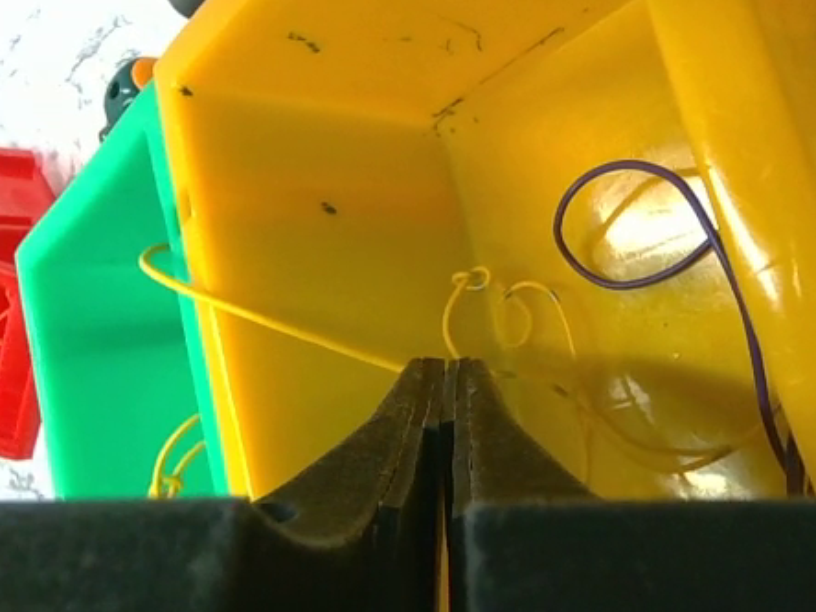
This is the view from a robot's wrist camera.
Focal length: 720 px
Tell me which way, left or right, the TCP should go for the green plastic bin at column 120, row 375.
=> Left.
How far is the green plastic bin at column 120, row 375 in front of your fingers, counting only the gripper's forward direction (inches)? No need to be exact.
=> 2 in.
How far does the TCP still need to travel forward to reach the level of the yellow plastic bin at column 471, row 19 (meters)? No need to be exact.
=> 0.06 m.
